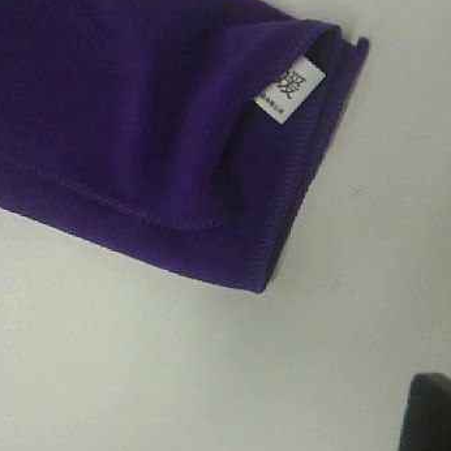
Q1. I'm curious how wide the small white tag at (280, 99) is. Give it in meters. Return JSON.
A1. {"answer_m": 0.014}

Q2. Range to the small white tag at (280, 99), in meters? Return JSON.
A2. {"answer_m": 0.272}

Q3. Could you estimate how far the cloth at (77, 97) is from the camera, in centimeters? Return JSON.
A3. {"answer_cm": 28.0}

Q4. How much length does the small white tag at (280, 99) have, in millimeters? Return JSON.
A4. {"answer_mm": 26}

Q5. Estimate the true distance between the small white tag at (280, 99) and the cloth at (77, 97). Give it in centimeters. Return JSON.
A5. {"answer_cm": 8.6}

